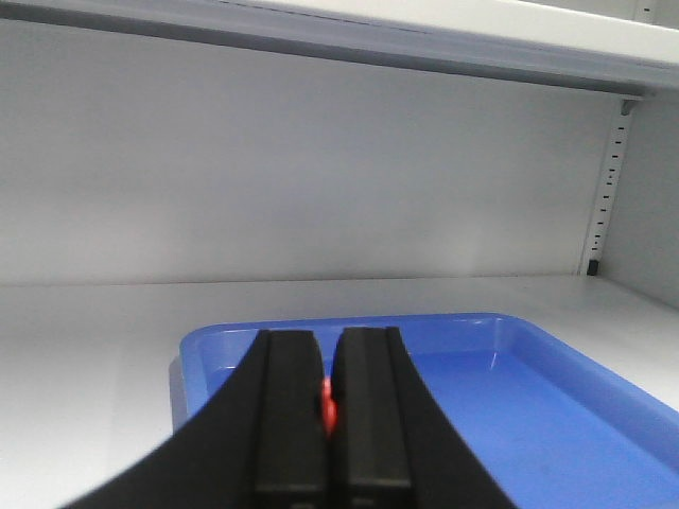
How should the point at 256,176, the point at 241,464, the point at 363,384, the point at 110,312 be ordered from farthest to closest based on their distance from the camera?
1. the point at 256,176
2. the point at 110,312
3. the point at 363,384
4. the point at 241,464

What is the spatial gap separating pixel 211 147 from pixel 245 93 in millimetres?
70

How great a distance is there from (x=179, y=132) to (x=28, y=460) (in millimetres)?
354

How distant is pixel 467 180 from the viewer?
692 millimetres

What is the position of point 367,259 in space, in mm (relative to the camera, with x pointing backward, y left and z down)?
(-680, -50, 37)

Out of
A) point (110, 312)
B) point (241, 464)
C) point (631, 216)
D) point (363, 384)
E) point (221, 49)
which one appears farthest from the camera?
point (631, 216)

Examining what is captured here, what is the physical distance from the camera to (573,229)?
0.768 meters

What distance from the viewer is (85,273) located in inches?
22.65

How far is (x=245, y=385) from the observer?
0.090m

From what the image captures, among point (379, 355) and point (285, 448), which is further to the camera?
point (379, 355)

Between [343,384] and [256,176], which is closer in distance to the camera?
[343,384]

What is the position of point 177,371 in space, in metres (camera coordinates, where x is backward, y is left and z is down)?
(-0.415, 0.119, 0.111)

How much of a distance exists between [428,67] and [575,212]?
329mm

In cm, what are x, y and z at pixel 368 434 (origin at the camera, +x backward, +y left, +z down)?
(-7.8, -0.6, 3.0)

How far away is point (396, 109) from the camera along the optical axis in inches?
24.97

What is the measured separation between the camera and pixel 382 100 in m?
0.625

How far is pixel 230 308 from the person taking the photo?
0.547m

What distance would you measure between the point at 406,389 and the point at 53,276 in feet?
1.860

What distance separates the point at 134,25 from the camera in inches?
20.53

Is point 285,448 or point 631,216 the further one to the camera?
point 631,216

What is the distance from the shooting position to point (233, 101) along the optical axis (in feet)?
1.884

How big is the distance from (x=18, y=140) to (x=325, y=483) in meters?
0.560

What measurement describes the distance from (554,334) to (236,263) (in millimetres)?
365
